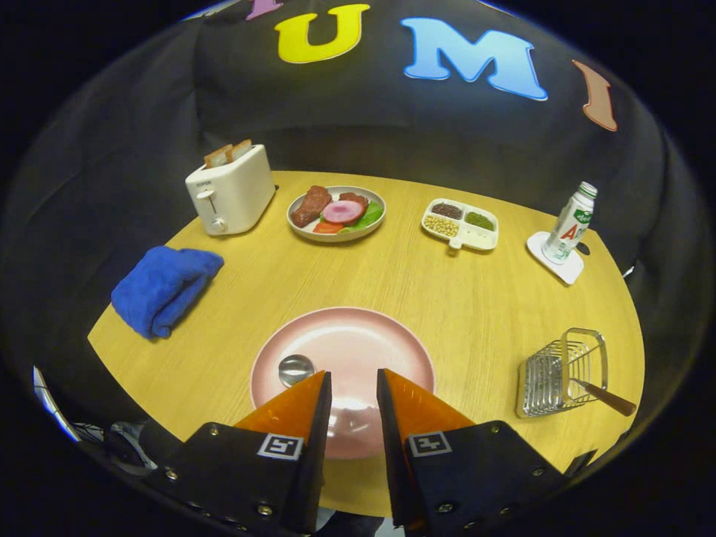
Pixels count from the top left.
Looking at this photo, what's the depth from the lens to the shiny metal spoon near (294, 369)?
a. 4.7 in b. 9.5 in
b. 9.5 in
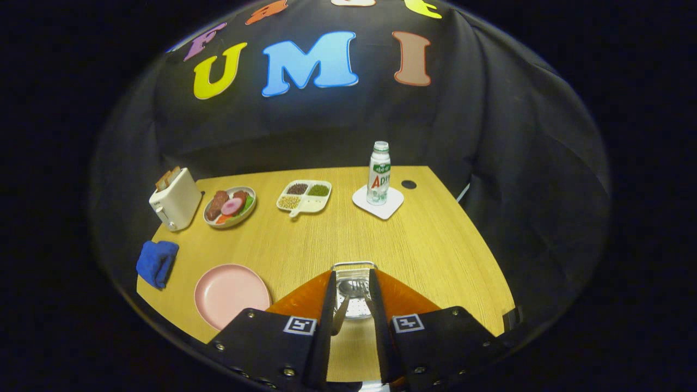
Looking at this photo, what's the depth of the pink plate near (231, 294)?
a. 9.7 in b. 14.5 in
a. 9.7 in
